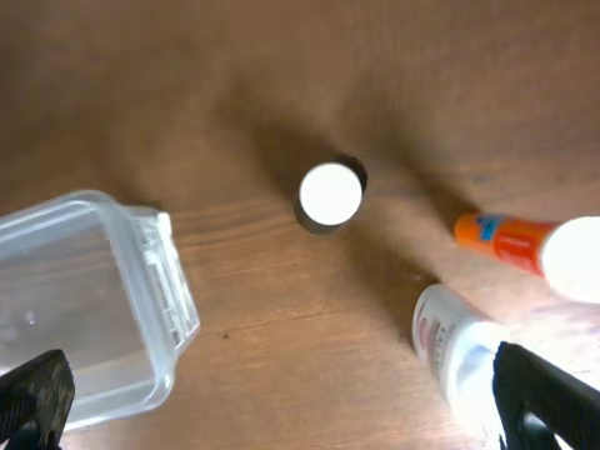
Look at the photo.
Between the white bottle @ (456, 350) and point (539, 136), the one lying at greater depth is point (539, 136).
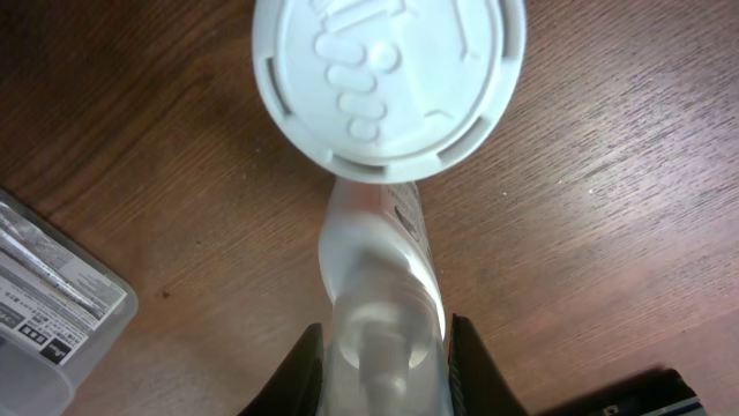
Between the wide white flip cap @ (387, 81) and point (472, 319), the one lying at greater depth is point (472, 319).
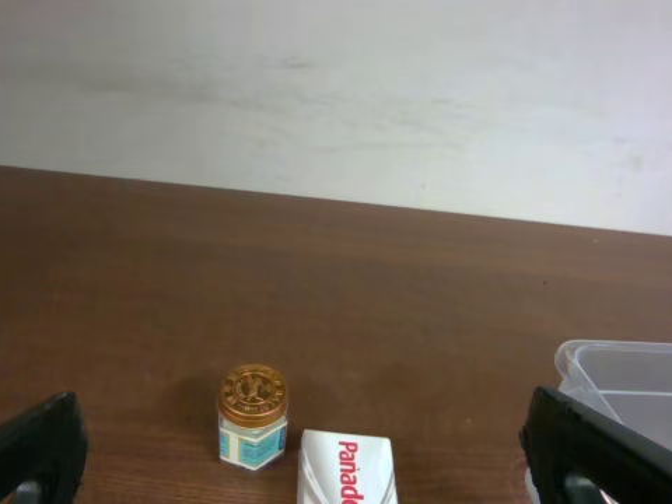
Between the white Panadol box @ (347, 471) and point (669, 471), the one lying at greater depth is the white Panadol box @ (347, 471).
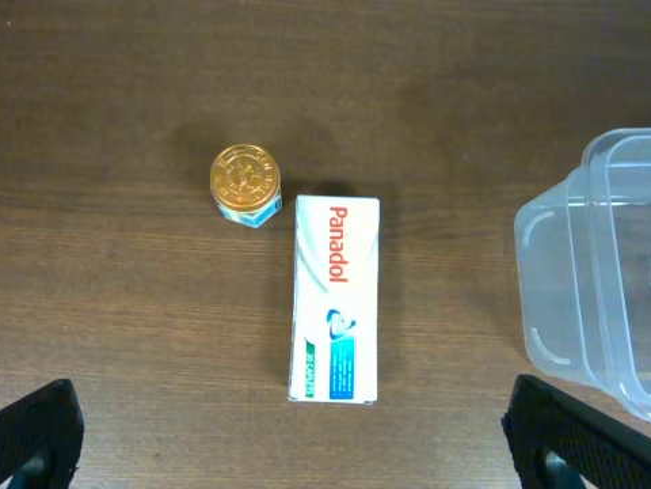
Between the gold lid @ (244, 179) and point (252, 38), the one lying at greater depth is point (252, 38).
